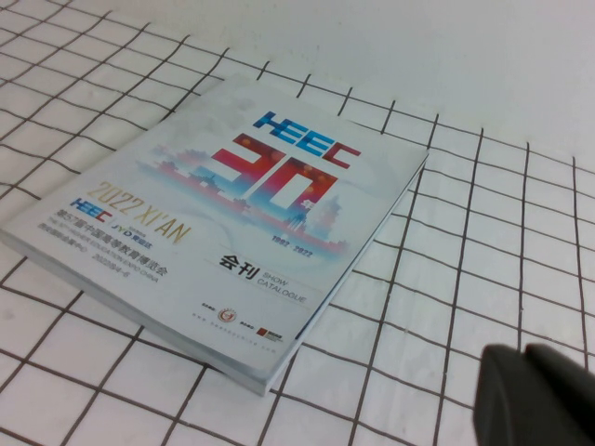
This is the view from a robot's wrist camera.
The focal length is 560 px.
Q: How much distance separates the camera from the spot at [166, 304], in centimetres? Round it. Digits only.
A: 36
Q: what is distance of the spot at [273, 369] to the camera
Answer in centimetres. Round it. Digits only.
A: 34
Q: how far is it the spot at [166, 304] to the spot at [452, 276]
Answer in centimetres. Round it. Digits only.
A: 22
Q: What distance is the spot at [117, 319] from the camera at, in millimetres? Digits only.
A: 364
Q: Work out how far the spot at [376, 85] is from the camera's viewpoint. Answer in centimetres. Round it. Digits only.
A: 61
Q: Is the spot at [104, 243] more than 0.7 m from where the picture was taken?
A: Nope.
